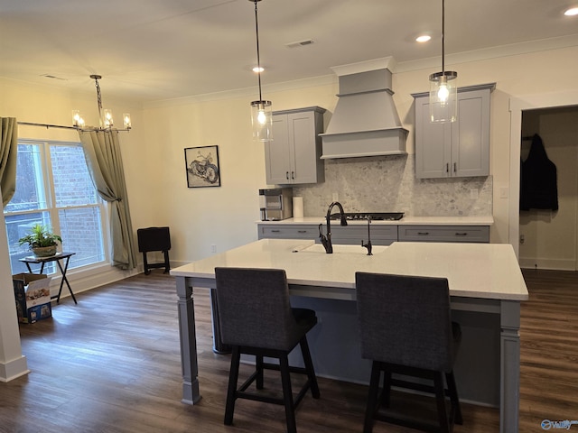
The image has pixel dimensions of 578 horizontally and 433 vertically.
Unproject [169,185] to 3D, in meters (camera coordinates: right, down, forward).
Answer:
(-1.93, -0.50, 6.44)

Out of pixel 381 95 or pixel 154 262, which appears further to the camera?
pixel 154 262

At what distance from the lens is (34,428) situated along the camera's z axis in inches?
92.2

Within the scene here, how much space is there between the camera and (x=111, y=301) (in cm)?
482

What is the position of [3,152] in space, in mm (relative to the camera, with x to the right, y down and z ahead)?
(-3062, -682, 4273)

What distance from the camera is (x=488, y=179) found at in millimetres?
4535

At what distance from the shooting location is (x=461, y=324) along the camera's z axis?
231 cm

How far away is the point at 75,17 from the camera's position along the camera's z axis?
3016 mm

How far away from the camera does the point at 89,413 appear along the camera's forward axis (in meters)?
2.47

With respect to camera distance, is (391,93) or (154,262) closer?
(391,93)

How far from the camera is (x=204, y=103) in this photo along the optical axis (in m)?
5.98

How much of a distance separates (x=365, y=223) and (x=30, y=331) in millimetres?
3631

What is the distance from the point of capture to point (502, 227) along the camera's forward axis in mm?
4527

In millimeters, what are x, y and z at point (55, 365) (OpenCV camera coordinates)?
(-1845, 1181, 3152)

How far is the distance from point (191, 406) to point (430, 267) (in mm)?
1685

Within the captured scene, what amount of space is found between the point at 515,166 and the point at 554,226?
171cm

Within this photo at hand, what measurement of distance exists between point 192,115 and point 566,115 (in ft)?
17.2

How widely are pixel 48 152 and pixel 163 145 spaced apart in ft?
5.74

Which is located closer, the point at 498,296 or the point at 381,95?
the point at 498,296

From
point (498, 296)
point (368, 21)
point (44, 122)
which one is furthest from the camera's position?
point (44, 122)

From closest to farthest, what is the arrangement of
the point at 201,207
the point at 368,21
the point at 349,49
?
1. the point at 368,21
2. the point at 349,49
3. the point at 201,207

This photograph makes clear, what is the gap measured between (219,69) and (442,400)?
4037 millimetres

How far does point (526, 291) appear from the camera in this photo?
171cm
